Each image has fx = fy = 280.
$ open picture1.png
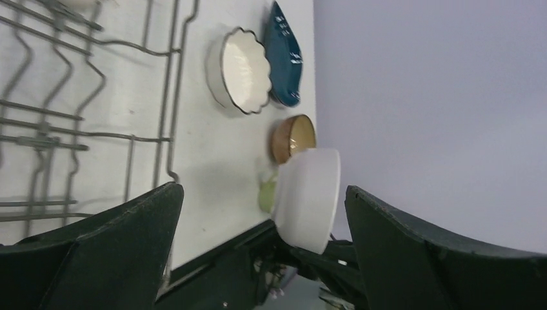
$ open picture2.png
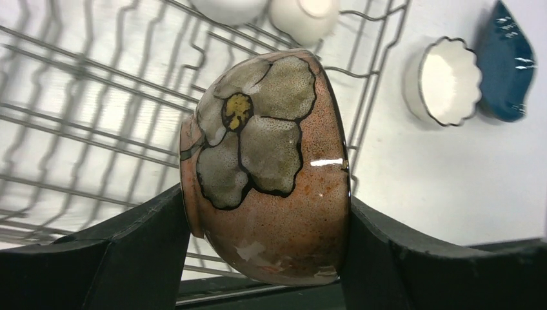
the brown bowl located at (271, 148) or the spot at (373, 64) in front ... brown bowl located at (271, 148)
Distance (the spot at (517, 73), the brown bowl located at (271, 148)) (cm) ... 65.3
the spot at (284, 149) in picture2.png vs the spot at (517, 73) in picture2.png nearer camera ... spot at (284, 149) in picture2.png
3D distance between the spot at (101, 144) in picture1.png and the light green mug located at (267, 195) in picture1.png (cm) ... 33.6
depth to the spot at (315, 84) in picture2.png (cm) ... 10.9
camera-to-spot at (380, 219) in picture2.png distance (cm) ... 9.4
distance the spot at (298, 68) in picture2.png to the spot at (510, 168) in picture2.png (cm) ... 66.3
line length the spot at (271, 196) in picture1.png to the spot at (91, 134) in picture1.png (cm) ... 35.4
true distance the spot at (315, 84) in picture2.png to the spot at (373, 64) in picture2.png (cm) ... 37.9
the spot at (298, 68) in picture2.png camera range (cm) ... 11.5
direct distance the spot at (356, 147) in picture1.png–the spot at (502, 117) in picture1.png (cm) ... 34.4
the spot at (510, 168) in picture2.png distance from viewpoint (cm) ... 56.8
